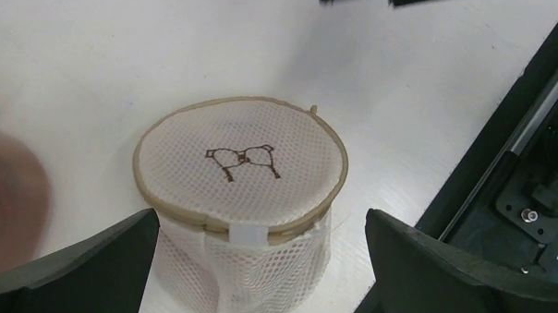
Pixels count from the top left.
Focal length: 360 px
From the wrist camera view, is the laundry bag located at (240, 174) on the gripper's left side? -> Yep
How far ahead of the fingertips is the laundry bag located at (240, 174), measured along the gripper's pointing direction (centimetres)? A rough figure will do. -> 8
